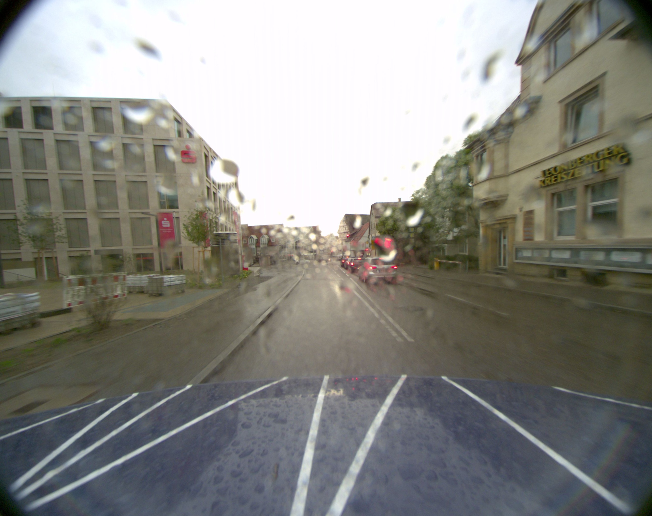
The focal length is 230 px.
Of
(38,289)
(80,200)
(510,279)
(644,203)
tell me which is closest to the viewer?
(644,203)

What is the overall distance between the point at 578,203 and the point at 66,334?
1546cm

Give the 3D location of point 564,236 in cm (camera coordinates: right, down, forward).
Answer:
(973, -99, 940)

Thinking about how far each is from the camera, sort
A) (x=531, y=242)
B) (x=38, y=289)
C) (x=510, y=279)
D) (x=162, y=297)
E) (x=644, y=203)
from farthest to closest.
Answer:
(x=38, y=289) > (x=510, y=279) > (x=531, y=242) > (x=162, y=297) > (x=644, y=203)

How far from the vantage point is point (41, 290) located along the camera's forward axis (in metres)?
12.2

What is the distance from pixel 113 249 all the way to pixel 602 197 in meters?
35.2

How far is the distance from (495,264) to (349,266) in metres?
13.7

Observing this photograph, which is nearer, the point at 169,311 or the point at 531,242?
the point at 169,311

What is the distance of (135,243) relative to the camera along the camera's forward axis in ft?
78.9

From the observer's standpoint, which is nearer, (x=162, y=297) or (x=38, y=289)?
(x=162, y=297)

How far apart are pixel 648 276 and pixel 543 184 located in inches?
186

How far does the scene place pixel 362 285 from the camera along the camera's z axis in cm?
1239

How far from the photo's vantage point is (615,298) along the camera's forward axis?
671 centimetres

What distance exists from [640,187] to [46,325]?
17231 mm

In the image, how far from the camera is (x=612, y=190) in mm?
7731

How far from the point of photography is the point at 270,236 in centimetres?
7509

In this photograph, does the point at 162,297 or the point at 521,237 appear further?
the point at 521,237

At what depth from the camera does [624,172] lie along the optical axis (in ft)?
23.2

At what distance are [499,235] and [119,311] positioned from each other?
16.8 meters

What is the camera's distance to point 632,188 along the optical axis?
6.91 m

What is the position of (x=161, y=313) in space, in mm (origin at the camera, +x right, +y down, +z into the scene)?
(-5125, 1646, 7088)

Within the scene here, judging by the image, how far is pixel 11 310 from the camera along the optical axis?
507cm

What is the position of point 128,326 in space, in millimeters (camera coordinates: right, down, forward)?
(-4762, 1568, 5494)
